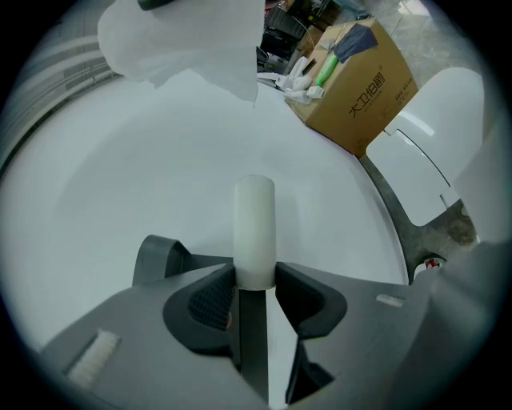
Q1. Please check if the tube's width goes beyond 0.8 inches.
A1. yes

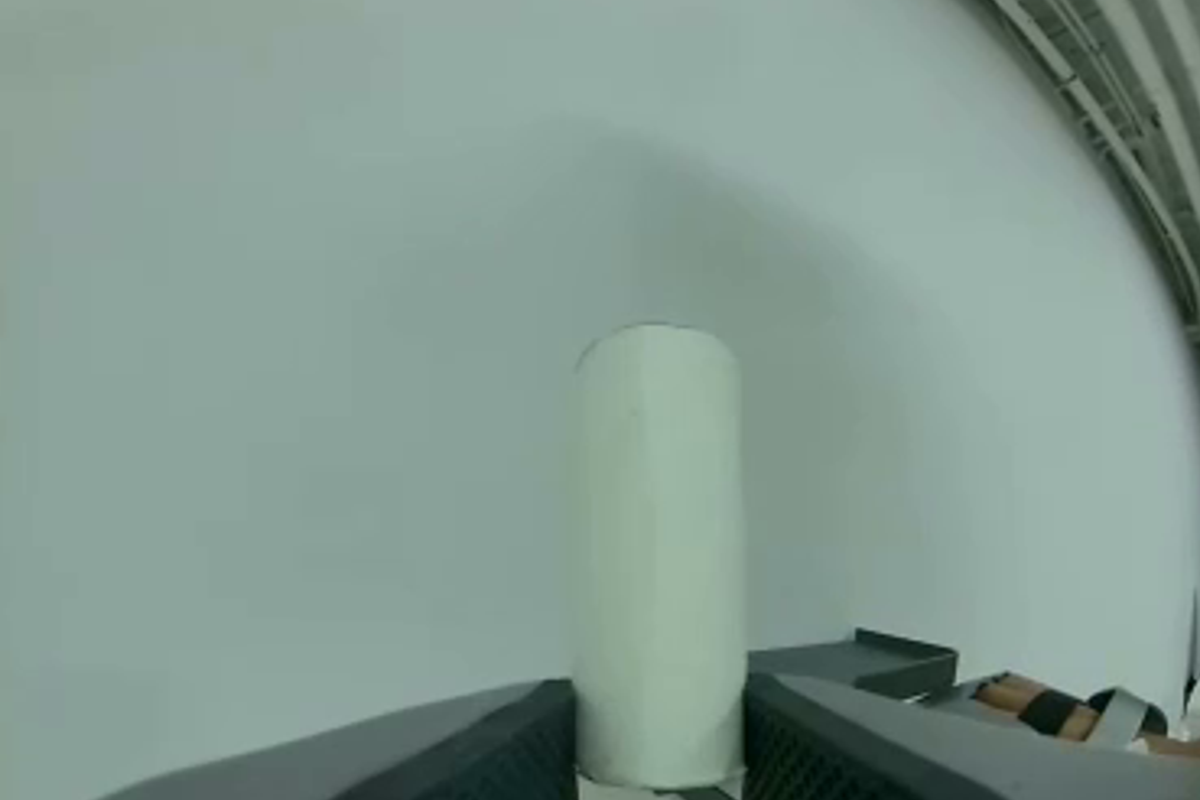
Q2. Please check if the empty tube's width goes beyond 0.6 inches.
A2. yes

